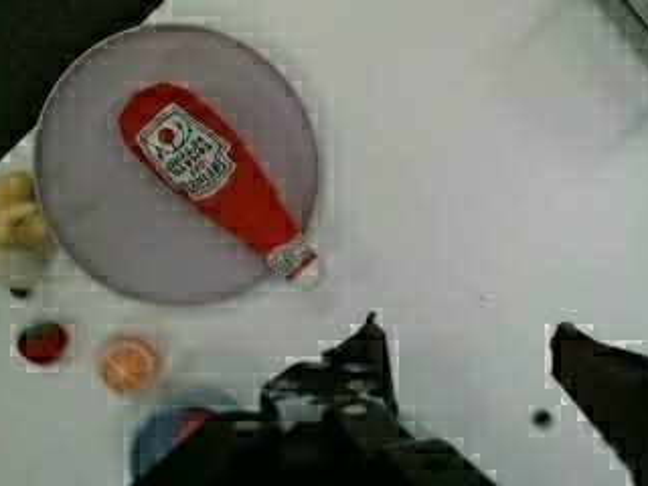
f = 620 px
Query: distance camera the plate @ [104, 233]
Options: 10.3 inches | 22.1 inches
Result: 22.1 inches
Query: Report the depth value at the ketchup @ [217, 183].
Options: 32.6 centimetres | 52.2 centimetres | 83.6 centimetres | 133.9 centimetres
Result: 52.2 centimetres
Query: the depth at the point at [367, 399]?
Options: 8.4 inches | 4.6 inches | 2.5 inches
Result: 4.6 inches
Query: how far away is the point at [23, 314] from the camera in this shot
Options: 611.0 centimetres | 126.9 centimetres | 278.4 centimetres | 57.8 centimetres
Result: 57.8 centimetres
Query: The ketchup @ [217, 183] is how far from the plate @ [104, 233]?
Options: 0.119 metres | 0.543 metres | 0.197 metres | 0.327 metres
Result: 0.119 metres
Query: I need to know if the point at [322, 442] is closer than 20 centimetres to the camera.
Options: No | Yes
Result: Yes
